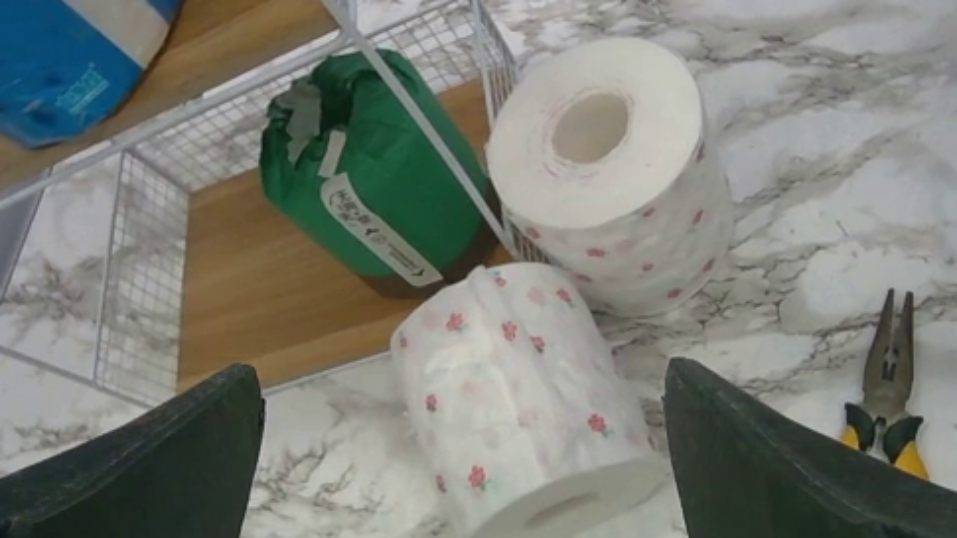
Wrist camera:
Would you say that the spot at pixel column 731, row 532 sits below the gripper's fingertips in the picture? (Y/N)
Y
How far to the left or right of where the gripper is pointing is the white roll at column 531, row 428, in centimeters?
right: 2.5 centimeters
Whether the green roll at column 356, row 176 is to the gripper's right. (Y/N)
N
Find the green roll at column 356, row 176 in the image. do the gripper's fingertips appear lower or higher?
lower
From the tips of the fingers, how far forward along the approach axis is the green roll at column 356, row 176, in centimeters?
22.3 centimeters
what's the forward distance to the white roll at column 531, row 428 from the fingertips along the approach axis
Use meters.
0.090 meters
